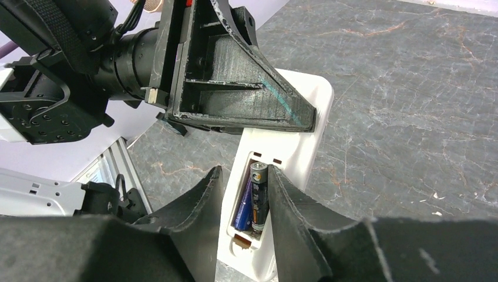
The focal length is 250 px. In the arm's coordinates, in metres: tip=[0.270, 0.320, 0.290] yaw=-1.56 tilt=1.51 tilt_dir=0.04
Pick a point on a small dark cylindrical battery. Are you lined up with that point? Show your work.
Small dark cylindrical battery: at (258, 167)
Spot straight below the gripper: (249, 175)
Error right in the picture ≈ 0.007 m
Error up in the picture ≈ 0.003 m
Picture right, in the arm's axes = (cos(yaw), sin(yaw)) = (cos(-1.56), sin(-1.56)) = (0.011, -1.000)
Picture up, in the arm's axes = (-sin(yaw), cos(yaw)) = (1.000, 0.011)
Move = error right · picture right + error up · picture up = 0.007 · (0.011, -1.000) + 0.003 · (1.000, 0.011) = (0.003, -0.007) m
Target = tip + move = (0.270, 0.320) + (0.003, -0.007) = (0.273, 0.313) m
Distance to move = √(0.003² + (-0.007)²) = 0.008 m
Lined up (within 0.02 m)? 0.008 < 0.02, so yes
